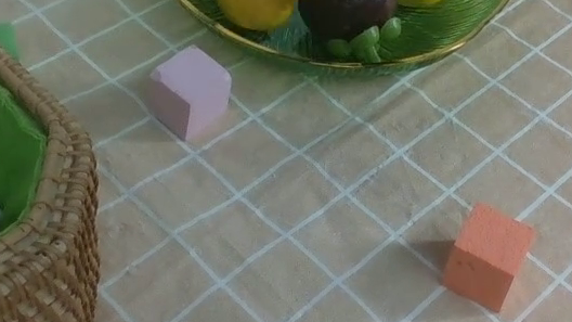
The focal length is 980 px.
Depth of the spot at pixel [62, 209] from the viewer? Tell me briefly.

399 mm or so.

Based on this photo, what's the distance between the spot at pixel [291, 82] and the spot at pixel [507, 209]? Tell me briefly.

Straight line: 162 mm.

i need the depth for the spot at pixel [536, 235]
Tell me briefly.

577 mm.

